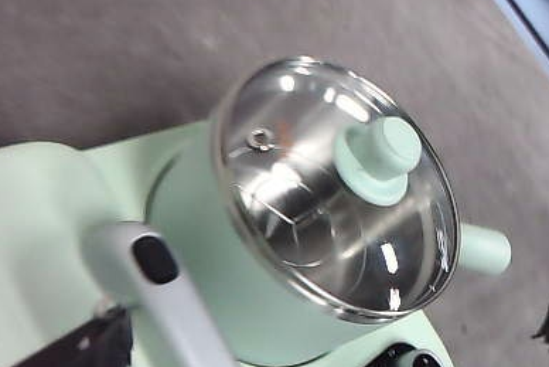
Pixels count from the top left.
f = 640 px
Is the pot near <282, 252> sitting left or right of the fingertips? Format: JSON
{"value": "left"}
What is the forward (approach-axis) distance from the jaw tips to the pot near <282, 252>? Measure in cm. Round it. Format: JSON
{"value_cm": 17}
